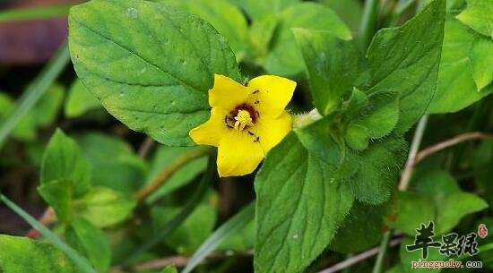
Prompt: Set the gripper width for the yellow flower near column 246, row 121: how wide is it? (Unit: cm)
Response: about 2.1 centimetres

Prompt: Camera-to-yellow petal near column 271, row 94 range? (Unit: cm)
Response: about 20.1 centimetres

